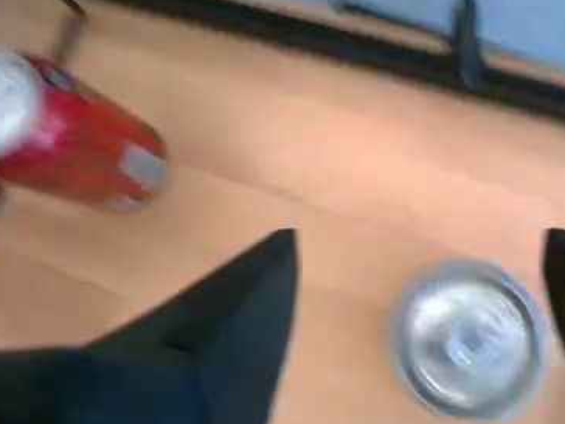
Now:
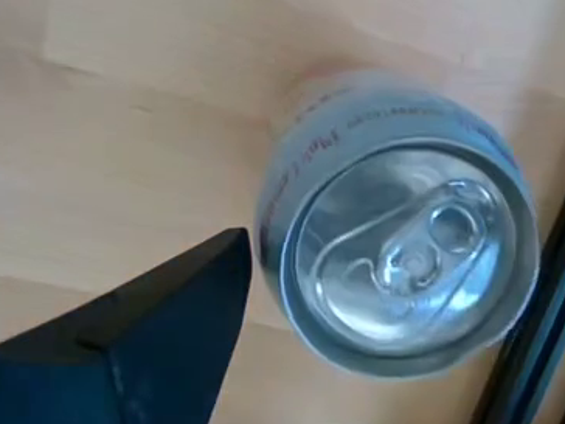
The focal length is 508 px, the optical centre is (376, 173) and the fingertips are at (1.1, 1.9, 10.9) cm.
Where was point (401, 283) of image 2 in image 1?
[465, 356]
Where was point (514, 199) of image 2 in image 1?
[518, 303]
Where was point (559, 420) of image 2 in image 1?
out of view
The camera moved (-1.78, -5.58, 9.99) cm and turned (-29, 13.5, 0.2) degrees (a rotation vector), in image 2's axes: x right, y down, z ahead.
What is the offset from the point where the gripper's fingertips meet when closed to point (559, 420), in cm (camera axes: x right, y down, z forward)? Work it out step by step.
Same point in image 1: out of view, so can't triangulate
Depth ≈ 27.0 cm
Right of the camera = (x - centre x) × depth / focal length = (559 - 376) × 27.0 / 508 = 9.7 cm
Down from the camera = (y - centre y) × depth / focal length = (420 - 173) × 27.0 / 508 = 13.1 cm
From the fingertips = (right, down, depth) - fingertips = (9.7, 13.1, 27.0) - (1.1, 1.9, 10.9) = (8.6, 11.2, 16.1) cm
If I closed now, would that point be between the fingertips? no
